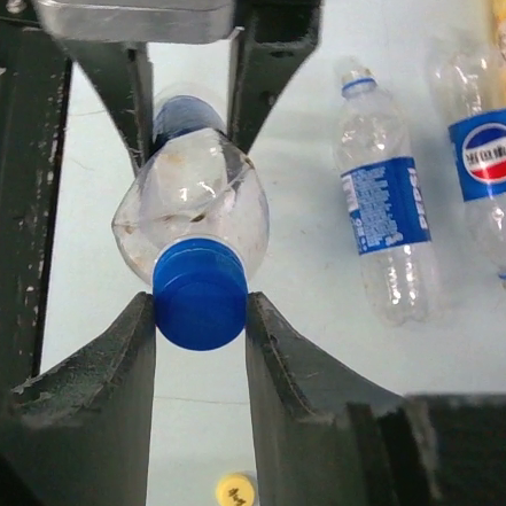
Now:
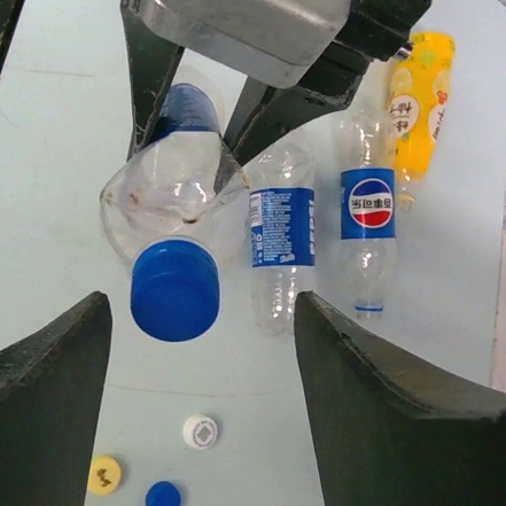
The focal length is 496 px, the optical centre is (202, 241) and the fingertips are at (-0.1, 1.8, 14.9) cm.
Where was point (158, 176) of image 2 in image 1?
[162, 187]
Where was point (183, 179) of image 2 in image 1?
[186, 183]
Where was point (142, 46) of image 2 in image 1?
[98, 68]
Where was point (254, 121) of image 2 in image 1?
[238, 101]
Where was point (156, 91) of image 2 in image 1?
[132, 108]
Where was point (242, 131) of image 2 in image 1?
[232, 116]
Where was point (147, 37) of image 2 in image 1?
[98, 57]
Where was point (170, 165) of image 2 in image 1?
[171, 174]
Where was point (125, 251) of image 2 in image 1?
[141, 268]
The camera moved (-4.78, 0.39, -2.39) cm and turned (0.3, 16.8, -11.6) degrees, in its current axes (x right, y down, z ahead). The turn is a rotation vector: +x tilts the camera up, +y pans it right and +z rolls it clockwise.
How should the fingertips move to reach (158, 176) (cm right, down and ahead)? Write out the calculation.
Match in image 1: (162, 187)
Lens distortion: small
With the camera's turn undone = (162, 187) rotated by (-0.3, -16.8, 11.6) degrees = (21, 163)
Disparity in x = 21 - 158 = -137 px
Pixels from centre = 21 - 202 = -181 px
Depth = (focal length × move right - pixels from centre × move ahead) / disparity = (496 × (-4.78) - (-181) × (-2.39)) / (-137) = (-2370.88 - 432.59) / (-137) = -2803.47 / (-137) = 20.5 cm
Right of the camera = (x - centre x) × depth / focal length = (158 - 202) × 20.5 / 496 = -1.8 cm
Down from the camera = (y - centre y) × depth / focal length = (176 - 241) × 20.5 / 496 = -2.7 cm
From the fingertips = (right, down, depth) - fingertips = (-1.8, -2.7, 20.5) - (-0.1, 1.8, 14.9) = (-1.7, -4.5, 5.6) cm
Would closing now pinch that exact spot? no
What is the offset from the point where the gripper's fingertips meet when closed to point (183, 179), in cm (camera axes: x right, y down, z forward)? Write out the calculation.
Match in image 1: (186, 183)
Lens distortion: small
With the camera's turn undone = (186, 183) rotated by (-0.3, -16.8, 11.6) degrees = (48, 165)
Disparity in x = 48 - 183 = -135 px
Pixels from centre = 48 - 202 = -154 px
Depth = (focal length × move right - pixels from centre × move ahead) / disparity = (496 × (-4.78) - (-154) × (-2.39)) / (-135) = (-2370.88 - 368.06) / (-135) = -2738.94 / (-135) = 20.3 cm
Right of the camera = (x - centre x) × depth / focal length = (183 - 202) × 20.3 / 496 = -0.8 cm
Down from the camera = (y - centre y) × depth / focal length = (179 - 241) × 20.3 / 496 = -2.5 cm
From the fingertips = (right, down, depth) - fingertips = (-0.8, -2.5, 20.3) - (-0.1, 1.8, 14.9) = (-0.7, -4.3, 5.4) cm
Would closing now pinch that exact spot? no
